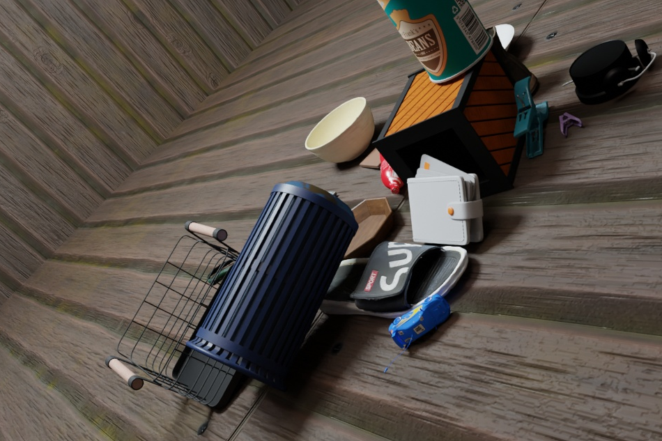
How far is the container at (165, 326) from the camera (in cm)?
93.6
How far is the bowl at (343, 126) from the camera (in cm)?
126.7
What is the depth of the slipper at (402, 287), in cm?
83.8
